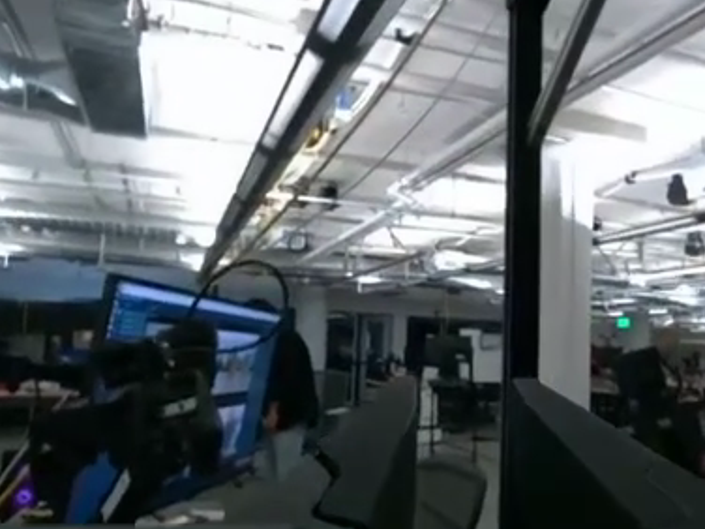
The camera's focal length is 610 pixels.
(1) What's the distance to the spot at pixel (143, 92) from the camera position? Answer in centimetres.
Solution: The range from the camera to the spot at pixel (143, 92) is 314.4cm.
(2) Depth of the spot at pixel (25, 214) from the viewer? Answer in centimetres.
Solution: The spot at pixel (25, 214) sits 426.2cm from the camera.
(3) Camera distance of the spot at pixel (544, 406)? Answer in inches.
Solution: The z-distance from the camera to the spot at pixel (544, 406) is 3.4in.
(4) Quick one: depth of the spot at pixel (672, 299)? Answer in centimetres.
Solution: The estimated depth of the spot at pixel (672, 299) from the camera is 439.2cm.
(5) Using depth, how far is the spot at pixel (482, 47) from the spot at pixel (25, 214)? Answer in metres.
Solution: The estimated distance from the spot at pixel (25, 214) to the spot at pixel (482, 47) is 3.245m.
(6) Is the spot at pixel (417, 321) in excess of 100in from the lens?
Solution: yes
